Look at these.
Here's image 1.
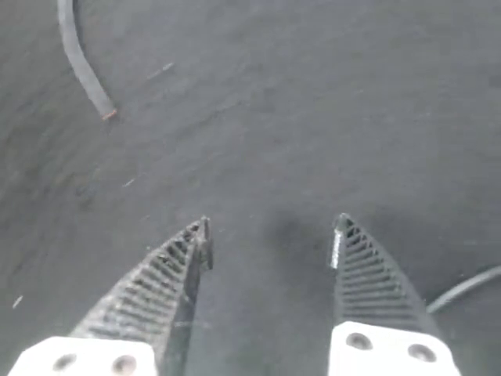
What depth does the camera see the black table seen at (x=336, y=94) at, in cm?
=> 16.6 cm
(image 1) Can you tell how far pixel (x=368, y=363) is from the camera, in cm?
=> 7.1 cm
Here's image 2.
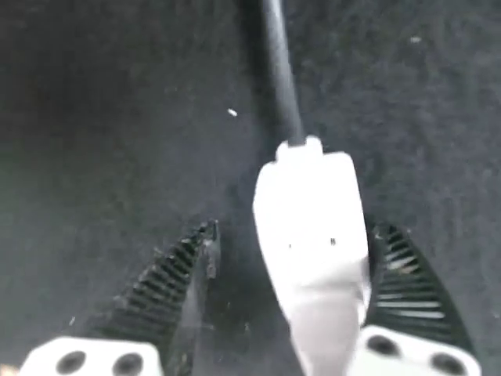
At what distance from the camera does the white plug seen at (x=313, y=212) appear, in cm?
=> 9.6 cm
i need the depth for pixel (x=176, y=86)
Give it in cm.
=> 10.1 cm
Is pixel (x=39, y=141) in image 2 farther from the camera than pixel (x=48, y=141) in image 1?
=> No
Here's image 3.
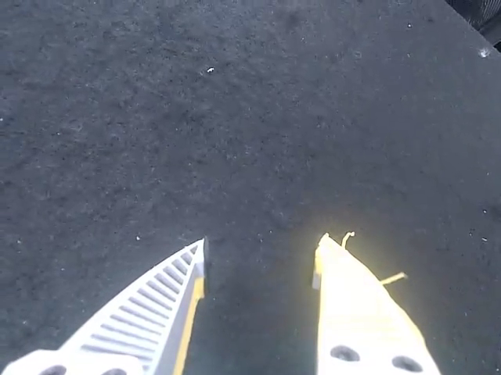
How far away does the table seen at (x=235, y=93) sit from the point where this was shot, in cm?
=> 20.1 cm
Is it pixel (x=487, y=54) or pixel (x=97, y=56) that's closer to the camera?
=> Pixel (x=97, y=56)
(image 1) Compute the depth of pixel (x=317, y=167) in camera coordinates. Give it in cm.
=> 16.2 cm
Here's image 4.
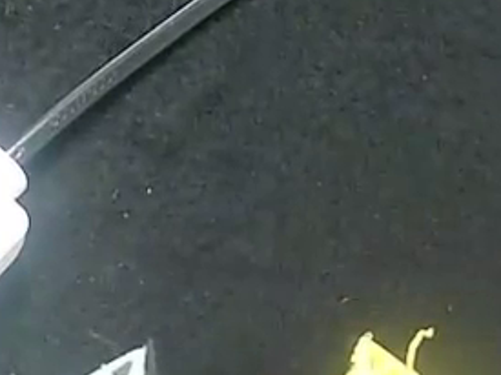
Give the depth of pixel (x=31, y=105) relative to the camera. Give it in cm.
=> 16.1 cm
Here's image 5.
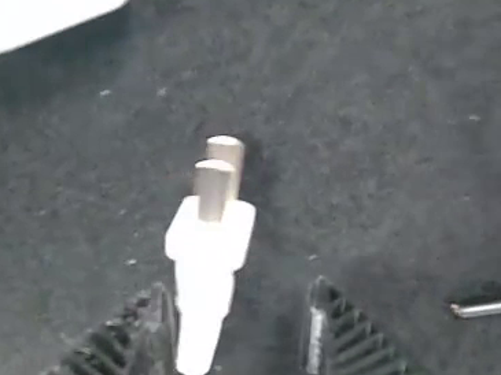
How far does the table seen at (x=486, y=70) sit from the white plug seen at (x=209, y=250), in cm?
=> 6.9 cm
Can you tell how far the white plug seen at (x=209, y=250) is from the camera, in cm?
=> 11.3 cm
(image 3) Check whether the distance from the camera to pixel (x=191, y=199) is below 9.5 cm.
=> No
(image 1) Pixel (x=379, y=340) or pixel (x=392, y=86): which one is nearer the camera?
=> Pixel (x=379, y=340)
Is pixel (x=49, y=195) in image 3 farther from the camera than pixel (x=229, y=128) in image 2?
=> Yes
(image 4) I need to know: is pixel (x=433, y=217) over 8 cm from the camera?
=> Yes
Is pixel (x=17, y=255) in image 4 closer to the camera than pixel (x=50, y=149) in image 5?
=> No
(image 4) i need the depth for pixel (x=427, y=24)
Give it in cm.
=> 21.3 cm
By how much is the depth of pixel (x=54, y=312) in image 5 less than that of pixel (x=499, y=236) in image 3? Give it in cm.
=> 12.1 cm
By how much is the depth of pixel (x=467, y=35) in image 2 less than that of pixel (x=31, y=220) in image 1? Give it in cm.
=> 7.4 cm
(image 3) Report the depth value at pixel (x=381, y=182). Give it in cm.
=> 22.9 cm
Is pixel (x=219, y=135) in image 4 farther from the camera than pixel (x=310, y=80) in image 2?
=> Yes
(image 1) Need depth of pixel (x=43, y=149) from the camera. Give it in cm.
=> 16.8 cm
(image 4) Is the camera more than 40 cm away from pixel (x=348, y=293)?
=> No
